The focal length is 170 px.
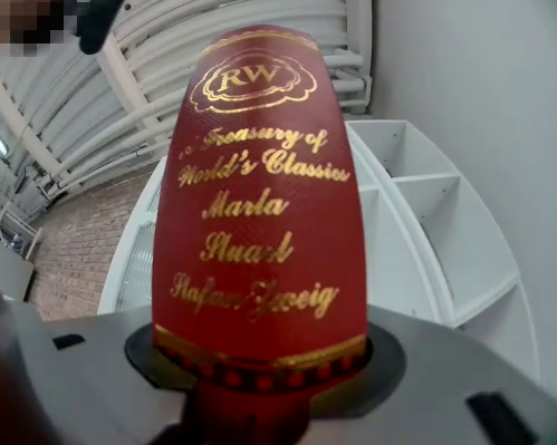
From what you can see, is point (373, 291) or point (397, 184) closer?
point (397, 184)

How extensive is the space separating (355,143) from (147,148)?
1.482 meters

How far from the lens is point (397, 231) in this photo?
313mm

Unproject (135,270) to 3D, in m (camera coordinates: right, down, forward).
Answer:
(-0.328, 0.117, 0.306)

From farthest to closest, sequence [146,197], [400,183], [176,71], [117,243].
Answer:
[176,71], [117,243], [146,197], [400,183]

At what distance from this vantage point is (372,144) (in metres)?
0.575

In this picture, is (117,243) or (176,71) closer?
(117,243)

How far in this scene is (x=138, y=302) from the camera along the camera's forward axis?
0.265 meters

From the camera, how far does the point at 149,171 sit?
45.31 inches

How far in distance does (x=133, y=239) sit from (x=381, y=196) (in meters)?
0.619

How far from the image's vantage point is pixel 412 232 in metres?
0.289

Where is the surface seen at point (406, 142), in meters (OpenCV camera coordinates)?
(0.491, -0.294, 0.525)

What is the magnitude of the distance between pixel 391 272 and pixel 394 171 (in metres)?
0.500

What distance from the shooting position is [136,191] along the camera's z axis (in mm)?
1010

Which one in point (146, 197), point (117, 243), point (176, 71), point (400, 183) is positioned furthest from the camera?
point (176, 71)

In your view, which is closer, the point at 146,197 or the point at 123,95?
the point at 146,197

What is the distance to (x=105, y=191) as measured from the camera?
1133mm

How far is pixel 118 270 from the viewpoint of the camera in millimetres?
298

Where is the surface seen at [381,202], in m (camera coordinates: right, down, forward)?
(0.236, -0.044, 0.360)

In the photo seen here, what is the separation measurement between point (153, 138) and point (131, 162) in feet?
1.125

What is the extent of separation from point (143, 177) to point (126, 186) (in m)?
0.191

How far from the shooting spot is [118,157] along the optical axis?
1.139 meters

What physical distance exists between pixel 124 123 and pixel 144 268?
131.5 cm
